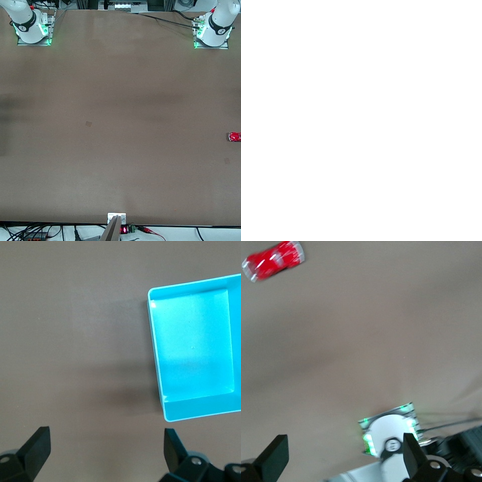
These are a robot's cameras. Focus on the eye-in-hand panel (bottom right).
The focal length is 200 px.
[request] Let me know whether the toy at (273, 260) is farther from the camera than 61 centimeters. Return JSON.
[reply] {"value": false}
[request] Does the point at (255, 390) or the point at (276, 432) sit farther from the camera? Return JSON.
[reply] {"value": "point at (276, 432)"}
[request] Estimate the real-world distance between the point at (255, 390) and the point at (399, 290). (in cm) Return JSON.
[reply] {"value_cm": 46.9}
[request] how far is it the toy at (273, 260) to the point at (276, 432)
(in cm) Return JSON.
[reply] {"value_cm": 51.3}
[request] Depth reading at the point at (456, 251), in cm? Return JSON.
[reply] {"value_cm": 43.7}
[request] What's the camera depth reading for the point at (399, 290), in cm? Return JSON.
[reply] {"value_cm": 46.4}
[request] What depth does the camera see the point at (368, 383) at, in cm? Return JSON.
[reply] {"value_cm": 59.0}
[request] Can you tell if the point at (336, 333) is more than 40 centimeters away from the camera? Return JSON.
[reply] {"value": true}
